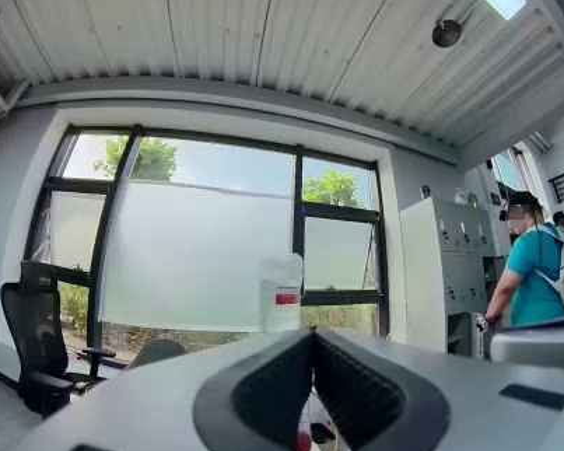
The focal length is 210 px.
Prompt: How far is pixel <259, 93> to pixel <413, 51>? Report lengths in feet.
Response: 4.3

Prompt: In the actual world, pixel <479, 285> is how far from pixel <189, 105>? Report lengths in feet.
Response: 9.4

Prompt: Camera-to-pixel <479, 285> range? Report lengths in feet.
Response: 4.1

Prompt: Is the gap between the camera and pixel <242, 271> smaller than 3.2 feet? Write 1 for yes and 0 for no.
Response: 0

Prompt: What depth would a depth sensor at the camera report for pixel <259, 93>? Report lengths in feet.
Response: 5.5

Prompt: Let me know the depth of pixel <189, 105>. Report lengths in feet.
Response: 5.4

